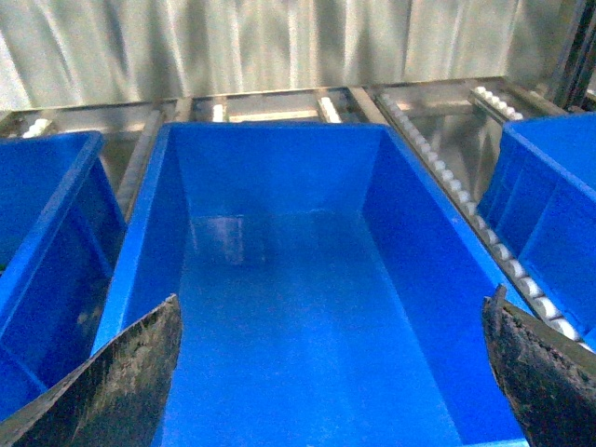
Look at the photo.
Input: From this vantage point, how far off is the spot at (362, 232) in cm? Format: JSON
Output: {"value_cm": 64.8}
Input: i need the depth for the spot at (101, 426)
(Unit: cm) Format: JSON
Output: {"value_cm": 6.9}
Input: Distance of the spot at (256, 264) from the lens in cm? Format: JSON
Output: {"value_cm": 57.8}
